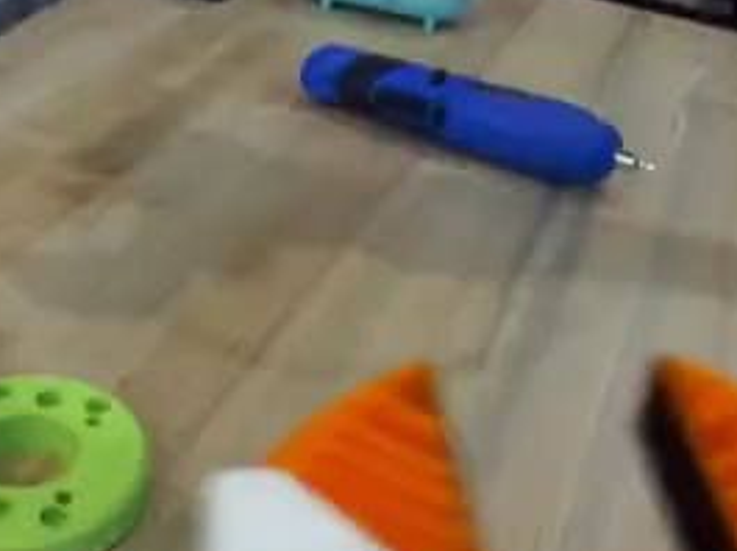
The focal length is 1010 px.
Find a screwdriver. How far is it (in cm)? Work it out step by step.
Location: (518, 129)
Edge pixels: (307, 59), (637, 169)
Size in pixels = √((637 - 307)² + (169 - 59)²) = 348 px
True size ≈ 22.2 cm
Distance = focal length × true size / size in pixels = 1010 × 22.2 / 348 = 64.4 cm
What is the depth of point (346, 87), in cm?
64.2
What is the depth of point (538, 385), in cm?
45.9
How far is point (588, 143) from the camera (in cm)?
59.0
